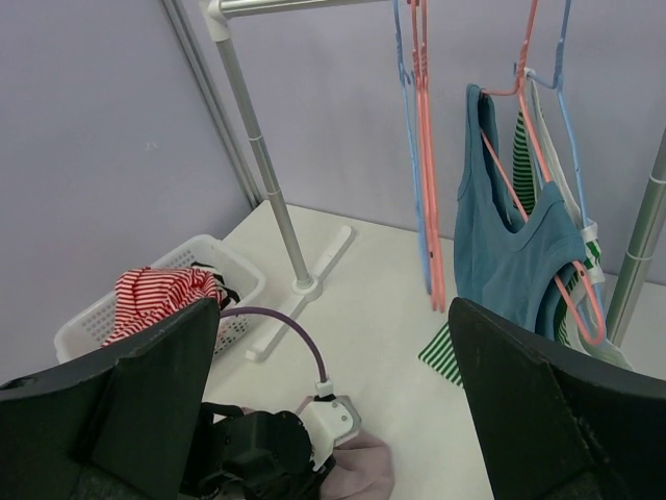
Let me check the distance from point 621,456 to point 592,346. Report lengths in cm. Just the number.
37.9
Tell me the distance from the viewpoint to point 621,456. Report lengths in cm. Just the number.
6.1
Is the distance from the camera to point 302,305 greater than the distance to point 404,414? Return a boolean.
True
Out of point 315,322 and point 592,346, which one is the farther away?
point 315,322
